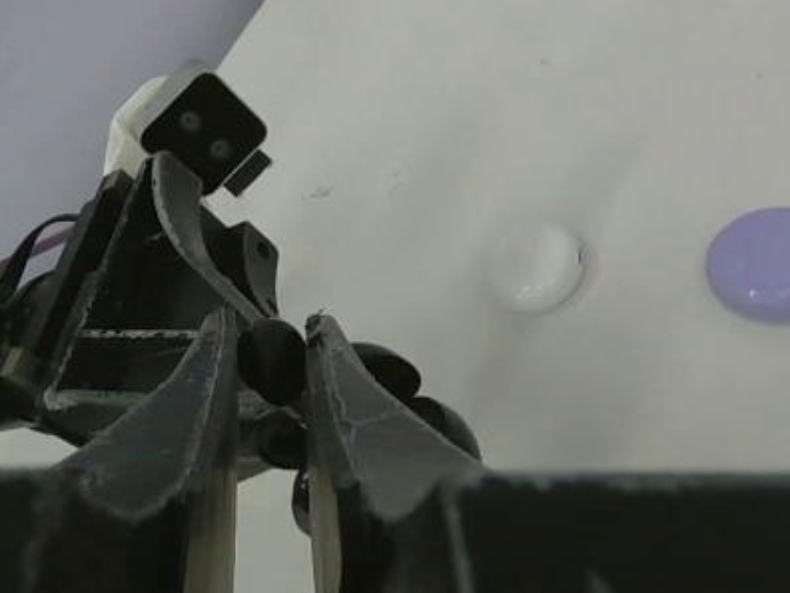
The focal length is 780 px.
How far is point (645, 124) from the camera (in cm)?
40.4
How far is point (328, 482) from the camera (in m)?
0.085
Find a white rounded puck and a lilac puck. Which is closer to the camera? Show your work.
White rounded puck: at (535, 268), depth ≈ 38.9 cm
Lilac puck: at (779, 262), depth ≈ 30.2 cm
Compare the depths: 30.2 < 38.9
Closer: lilac puck
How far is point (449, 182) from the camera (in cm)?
47.6
